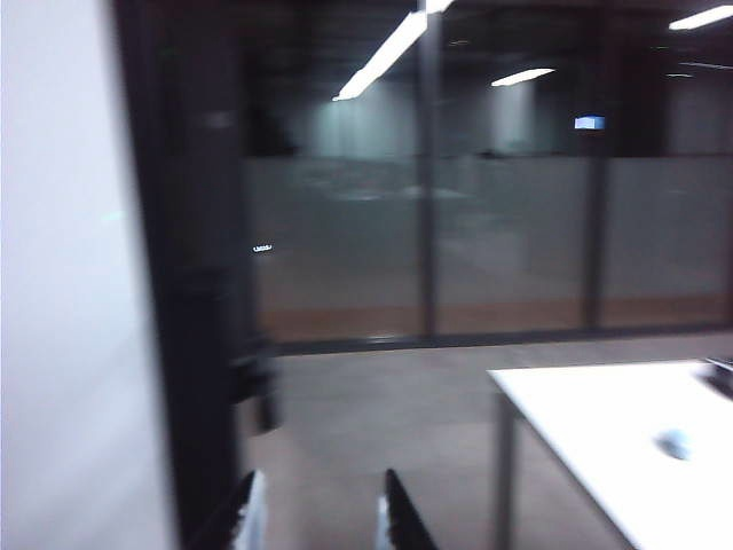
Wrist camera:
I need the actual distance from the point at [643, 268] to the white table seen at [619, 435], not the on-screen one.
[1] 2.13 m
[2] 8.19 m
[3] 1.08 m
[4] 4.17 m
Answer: 1
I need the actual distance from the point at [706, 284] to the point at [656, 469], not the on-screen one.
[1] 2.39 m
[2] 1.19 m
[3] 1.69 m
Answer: 1
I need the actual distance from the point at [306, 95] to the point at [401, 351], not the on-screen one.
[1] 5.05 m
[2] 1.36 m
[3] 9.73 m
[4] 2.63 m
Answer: 2
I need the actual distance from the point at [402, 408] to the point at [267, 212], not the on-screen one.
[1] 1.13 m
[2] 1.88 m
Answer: 1
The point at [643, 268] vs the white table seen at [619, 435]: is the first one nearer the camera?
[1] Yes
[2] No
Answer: 2
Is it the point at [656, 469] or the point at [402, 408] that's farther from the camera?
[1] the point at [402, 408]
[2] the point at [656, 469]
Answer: 1
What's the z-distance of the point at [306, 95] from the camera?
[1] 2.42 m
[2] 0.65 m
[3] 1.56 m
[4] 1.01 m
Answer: 1
